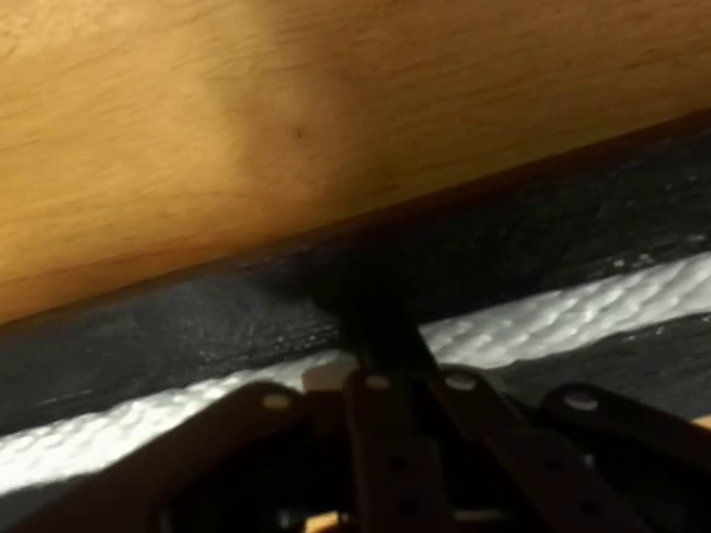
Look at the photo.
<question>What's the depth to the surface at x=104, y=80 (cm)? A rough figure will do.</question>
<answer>20 centimeters</answer>
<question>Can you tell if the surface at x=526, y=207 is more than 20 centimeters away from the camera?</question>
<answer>no</answer>
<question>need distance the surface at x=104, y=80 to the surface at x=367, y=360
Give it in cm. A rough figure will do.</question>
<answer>12 centimeters</answer>
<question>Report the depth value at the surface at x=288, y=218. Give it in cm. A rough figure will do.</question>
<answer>22 centimeters</answer>
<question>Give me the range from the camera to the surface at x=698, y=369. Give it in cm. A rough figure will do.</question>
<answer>18 centimeters</answer>
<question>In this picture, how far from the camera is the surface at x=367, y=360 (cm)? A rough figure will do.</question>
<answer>15 centimeters</answer>
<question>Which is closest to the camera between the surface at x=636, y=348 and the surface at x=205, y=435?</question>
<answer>the surface at x=205, y=435</answer>
